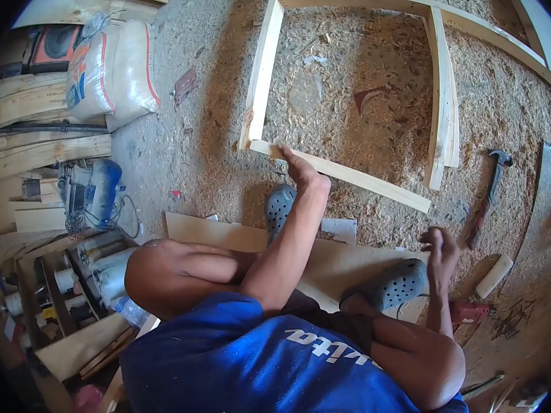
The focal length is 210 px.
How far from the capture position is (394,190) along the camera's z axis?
37.1cm

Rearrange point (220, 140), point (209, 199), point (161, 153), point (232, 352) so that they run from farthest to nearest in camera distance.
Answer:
point (161, 153), point (209, 199), point (220, 140), point (232, 352)

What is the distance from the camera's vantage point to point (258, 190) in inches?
27.17

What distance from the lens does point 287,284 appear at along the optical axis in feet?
1.205

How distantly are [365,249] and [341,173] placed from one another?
25.7 cm

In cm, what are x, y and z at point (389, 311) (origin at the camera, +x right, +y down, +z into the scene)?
(36.2, 34.1, 54.8)

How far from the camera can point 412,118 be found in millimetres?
407

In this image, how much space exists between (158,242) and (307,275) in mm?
495

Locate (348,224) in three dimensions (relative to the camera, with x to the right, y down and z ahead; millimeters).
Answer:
(195, 49, 546)

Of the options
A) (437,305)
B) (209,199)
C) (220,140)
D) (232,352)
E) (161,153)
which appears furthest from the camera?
(161,153)

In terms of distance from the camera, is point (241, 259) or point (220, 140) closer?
point (241, 259)

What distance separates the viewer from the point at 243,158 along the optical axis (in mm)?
690

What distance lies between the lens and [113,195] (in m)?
1.156

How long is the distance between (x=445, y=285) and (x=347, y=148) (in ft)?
1.345

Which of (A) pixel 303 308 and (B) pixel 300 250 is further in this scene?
(A) pixel 303 308

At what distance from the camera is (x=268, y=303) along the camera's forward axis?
35.3 centimetres

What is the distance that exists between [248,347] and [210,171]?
0.696 m

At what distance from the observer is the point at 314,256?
63.3 centimetres

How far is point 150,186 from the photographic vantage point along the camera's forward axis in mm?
1044

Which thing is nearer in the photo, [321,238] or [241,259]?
[241,259]

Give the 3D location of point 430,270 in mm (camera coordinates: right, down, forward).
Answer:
(308, 130, 323)

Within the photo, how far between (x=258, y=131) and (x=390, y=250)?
485 millimetres

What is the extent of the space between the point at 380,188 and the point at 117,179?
1.508m
